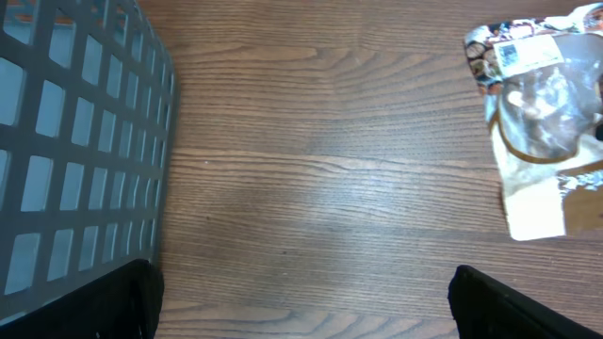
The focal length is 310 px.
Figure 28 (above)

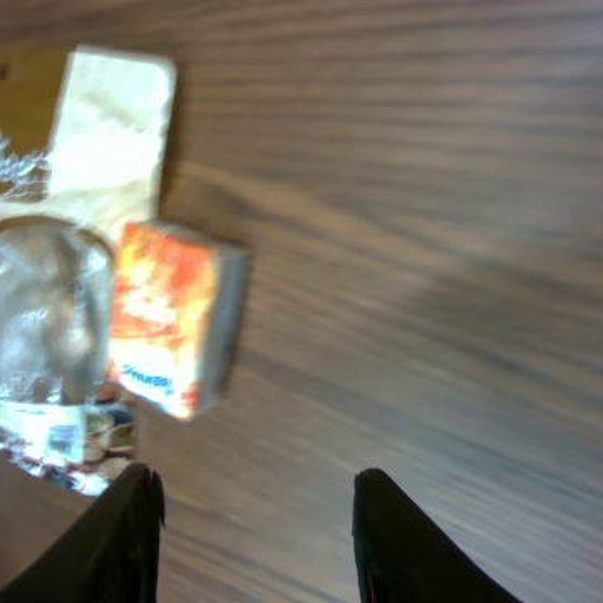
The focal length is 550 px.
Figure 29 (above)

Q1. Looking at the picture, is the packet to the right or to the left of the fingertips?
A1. Left.

